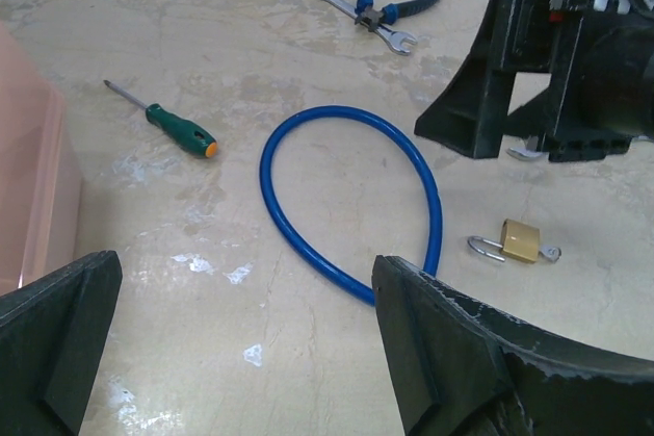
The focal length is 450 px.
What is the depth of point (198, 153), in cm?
44.2
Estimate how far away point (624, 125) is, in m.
0.229
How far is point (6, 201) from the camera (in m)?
0.268
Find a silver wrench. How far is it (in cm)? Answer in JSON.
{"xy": [395, 37], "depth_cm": 55.7}
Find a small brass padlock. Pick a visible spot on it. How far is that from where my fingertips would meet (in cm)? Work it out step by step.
Where the fingertips would meet: at (244, 263), depth ≈ 14.8 cm
Small brass padlock: at (520, 246), depth ≈ 41.4 cm
Forward = object depth − fingertip depth = 41.4 − 14.8 = 26.6 cm
Right of the fingertips ≈ 24.3 cm
Down from the fingertips ≈ 2.8 cm
Total distance = √(forward² + right² + down²) = √(26.6² + 24.3² + 2.8²) = 36.1 cm
